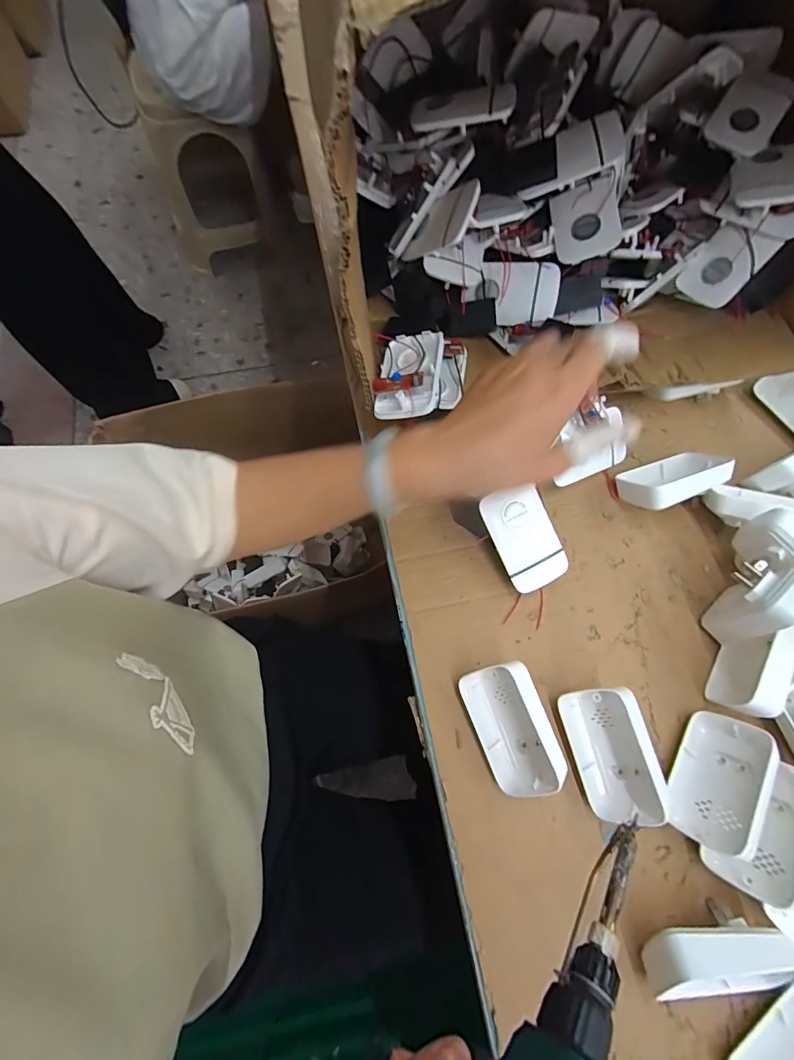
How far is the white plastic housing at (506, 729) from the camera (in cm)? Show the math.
Endpoints: (488, 666), (541, 797)
Actual span ≈ 11.4 cm
Span in pixels = √((541 − 488)² + (797 − 666)²) = 141 px
Focal length ≈ 430 px
Depth = focal length × actual span / span in pixels = 430 × 11.4 / 141 = 34.8 cm
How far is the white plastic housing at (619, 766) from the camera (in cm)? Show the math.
Endpoints: (593, 689), (639, 826)
Actual span ≈ 11.6 cm
Span in pixels = √((639 − 593)² + (826 − 689)²) = 145 px
Depth = focal length × actual span / span in pixels = 430 × 11.6 / 145 = 34.4 cm
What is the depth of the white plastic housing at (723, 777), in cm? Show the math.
Endpoints: (740, 720), (705, 847)
Actual span ≈ 10.3 cm
Span in pixels = √((740 − 705)² + (847 − 720)²) = 132 px
Depth = focal length × actual span / span in pixels = 430 × 10.3 / 132 = 33.6 cm
